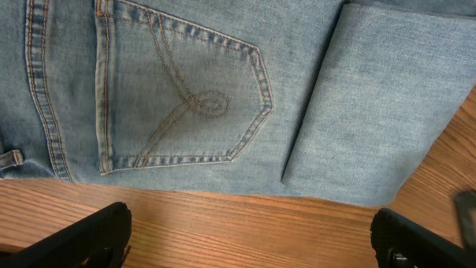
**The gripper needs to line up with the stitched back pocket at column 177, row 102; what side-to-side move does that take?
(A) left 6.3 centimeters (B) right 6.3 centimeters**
(A) left 6.3 centimeters

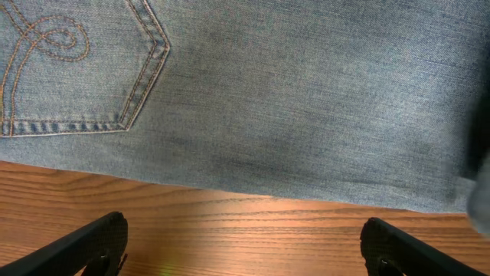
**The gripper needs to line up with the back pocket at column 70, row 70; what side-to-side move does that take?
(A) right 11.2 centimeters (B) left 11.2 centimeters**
(B) left 11.2 centimeters

